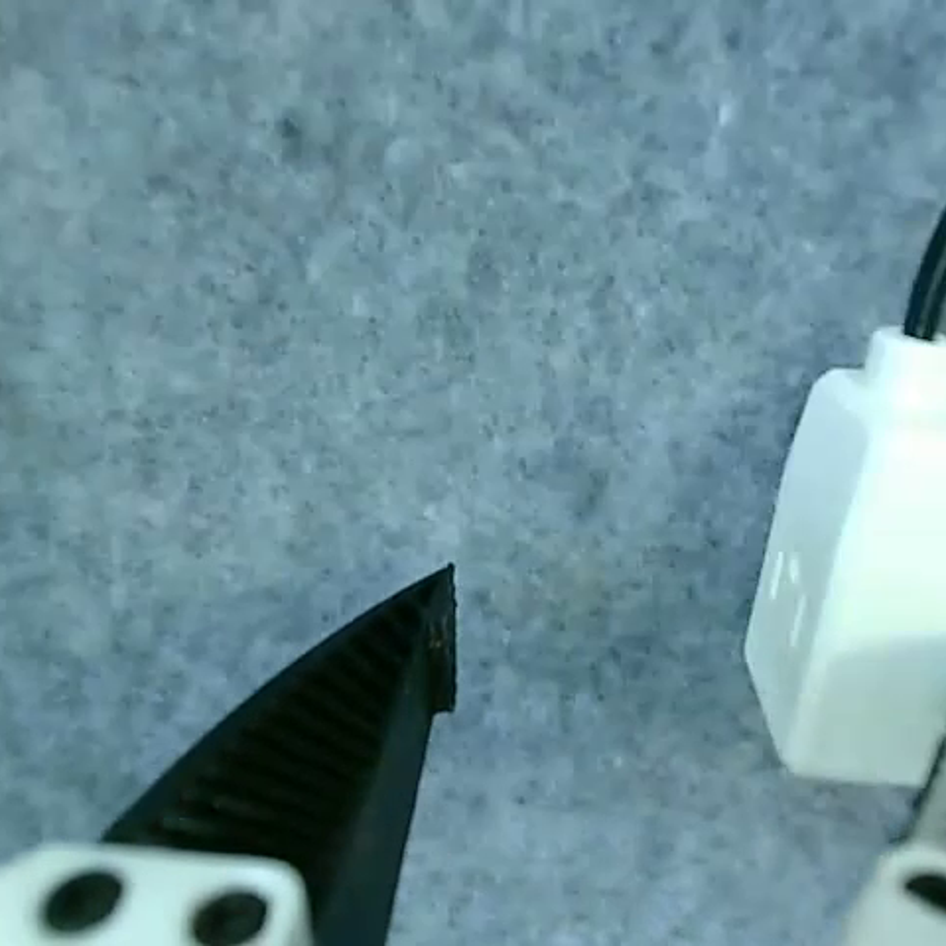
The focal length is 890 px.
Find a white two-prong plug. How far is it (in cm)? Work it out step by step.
Position in the image: (893, 537)
Opposite edges: (839, 779), (936, 342)
Size in the image = √((936 − 839)² + (779 − 342)²) = 448 px
True size ≈ 5.6 cm
Distance = focal length × true size ÷ size in the image = 890 × 5.6 ÷ 448 = 11.1 cm
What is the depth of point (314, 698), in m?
0.102
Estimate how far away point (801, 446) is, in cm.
12.0
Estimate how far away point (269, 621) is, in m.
0.136
